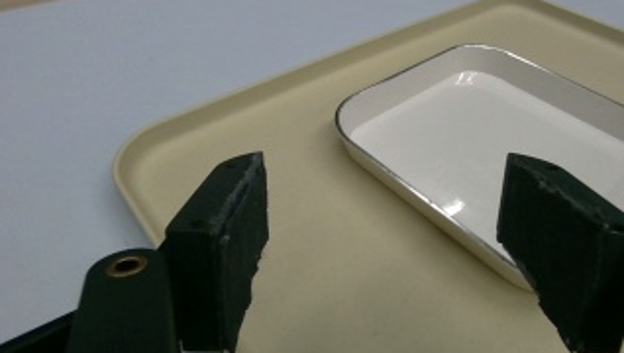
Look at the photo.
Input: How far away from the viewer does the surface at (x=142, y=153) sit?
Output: 23.7 centimetres.
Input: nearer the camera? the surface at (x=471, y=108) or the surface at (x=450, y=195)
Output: The surface at (x=450, y=195).
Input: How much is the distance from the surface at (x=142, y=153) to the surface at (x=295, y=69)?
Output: 10.8 centimetres.
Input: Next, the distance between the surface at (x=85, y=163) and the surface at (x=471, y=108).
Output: 23.3 centimetres.
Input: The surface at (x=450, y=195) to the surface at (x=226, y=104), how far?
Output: 14.0 centimetres.
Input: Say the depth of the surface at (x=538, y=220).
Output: 8.3 centimetres.
